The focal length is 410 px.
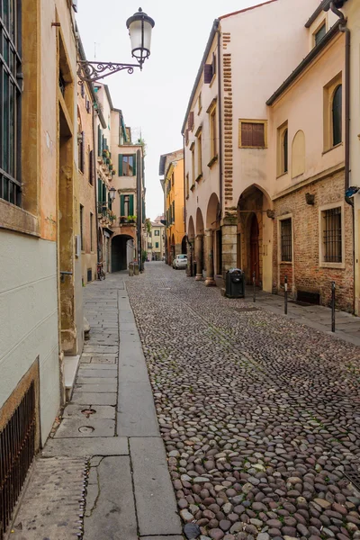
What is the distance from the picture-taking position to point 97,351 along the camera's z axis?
6.05 m

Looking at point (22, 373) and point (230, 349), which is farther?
point (230, 349)

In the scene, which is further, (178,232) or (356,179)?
(178,232)

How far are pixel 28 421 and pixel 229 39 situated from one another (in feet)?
52.2

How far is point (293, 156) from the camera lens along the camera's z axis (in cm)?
1335

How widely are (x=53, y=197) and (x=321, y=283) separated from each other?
370 inches

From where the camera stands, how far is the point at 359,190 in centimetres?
920

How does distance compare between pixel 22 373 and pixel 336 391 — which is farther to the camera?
pixel 336 391

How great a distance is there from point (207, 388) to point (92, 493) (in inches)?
85.4

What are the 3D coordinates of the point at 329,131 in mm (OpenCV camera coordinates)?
(4043, -3727, 11188)

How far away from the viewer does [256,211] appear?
16375mm

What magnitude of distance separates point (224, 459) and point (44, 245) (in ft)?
6.56

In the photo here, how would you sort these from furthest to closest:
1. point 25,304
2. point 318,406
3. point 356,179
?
point 356,179 → point 318,406 → point 25,304

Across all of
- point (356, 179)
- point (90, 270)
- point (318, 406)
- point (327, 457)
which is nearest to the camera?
point (327, 457)

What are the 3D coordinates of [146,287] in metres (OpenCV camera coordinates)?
(-1.45, 0.75, 17.80)

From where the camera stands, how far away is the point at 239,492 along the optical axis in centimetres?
251

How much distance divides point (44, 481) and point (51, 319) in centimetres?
121

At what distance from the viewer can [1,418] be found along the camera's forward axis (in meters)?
1.88

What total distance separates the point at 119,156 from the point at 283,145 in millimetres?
19933

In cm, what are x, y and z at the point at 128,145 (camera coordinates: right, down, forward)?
(-404, -972, 3234)

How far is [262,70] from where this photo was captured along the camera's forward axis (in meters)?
15.3

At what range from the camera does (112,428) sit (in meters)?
3.42

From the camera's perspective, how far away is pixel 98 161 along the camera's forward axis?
2230cm
